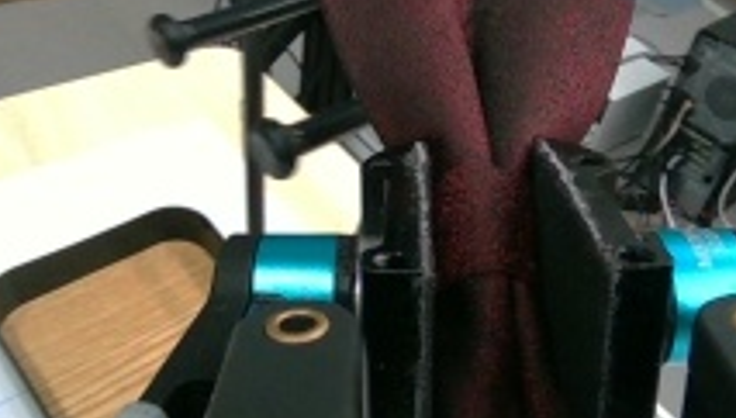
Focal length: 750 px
If you measured from the camera, how much farther would the point at 706,108 be than the point at 575,343?
1245 millimeters.

If you measured from the camera, how much farther would the point at 734,1 be than the point at 271,285?
2233 millimeters.

If you measured from the camera, how much farther would the point at 98,95 be than the point at 302,264?
404 millimeters.

How far back from the lens is the point at 520,298?
99 millimeters.

